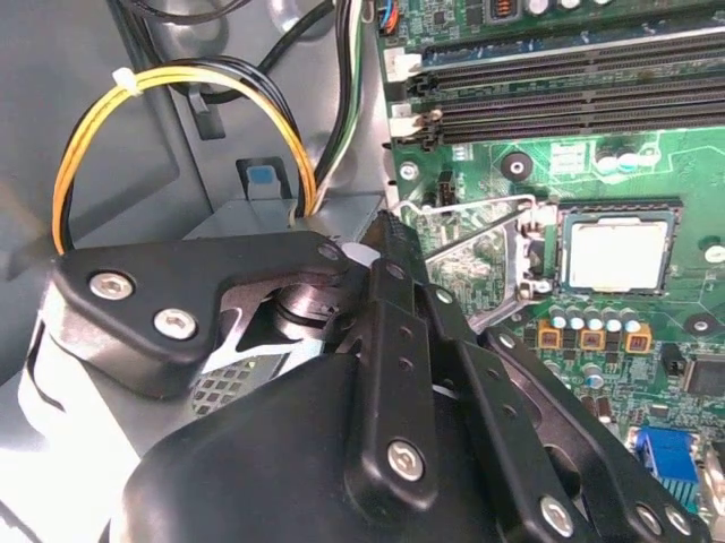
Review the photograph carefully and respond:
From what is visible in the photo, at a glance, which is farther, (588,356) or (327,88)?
(588,356)

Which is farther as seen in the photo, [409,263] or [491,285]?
[491,285]

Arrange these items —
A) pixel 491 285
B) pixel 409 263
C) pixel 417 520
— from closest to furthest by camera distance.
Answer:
pixel 417 520
pixel 409 263
pixel 491 285

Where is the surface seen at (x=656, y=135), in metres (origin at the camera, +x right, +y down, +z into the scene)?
(0.104, -0.047, 0.157)

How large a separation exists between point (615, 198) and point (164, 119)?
7.92 inches

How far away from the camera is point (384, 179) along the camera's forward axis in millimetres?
206

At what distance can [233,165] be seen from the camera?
22.6 cm

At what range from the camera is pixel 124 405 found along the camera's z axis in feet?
0.224

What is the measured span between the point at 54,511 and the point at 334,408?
0.332 feet

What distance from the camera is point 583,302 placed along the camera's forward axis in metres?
0.200

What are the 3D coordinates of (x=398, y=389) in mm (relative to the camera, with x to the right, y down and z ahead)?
(6, 21, 77)

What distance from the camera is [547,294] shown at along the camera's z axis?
7.97 inches

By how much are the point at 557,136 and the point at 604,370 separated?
122 millimetres

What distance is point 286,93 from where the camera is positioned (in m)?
0.198

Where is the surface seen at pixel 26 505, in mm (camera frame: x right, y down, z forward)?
(-94, 67, 125)

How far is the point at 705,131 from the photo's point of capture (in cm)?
15.2

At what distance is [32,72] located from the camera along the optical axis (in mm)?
150

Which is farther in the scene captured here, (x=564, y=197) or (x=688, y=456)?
(x=688, y=456)

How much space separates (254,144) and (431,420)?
0.177m

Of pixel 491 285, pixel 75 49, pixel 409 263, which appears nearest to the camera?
pixel 409 263

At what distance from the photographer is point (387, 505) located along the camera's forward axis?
2.37 inches

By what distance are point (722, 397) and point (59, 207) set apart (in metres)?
0.287

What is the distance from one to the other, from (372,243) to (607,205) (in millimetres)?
96
